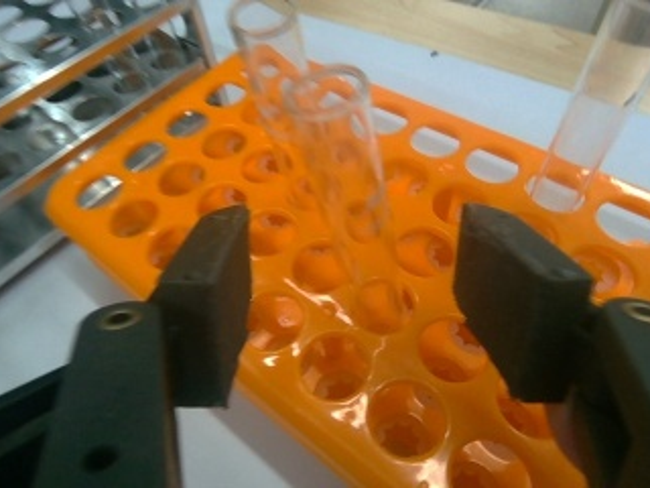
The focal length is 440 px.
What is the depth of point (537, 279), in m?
0.070
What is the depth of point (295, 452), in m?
0.151
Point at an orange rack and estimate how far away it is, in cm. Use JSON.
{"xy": [391, 397], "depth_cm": 11.2}
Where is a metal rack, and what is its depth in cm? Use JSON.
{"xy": [25, 76], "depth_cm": 16.8}
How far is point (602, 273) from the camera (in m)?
0.130
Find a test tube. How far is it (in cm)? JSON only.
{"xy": [644, 23], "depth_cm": 8.9}
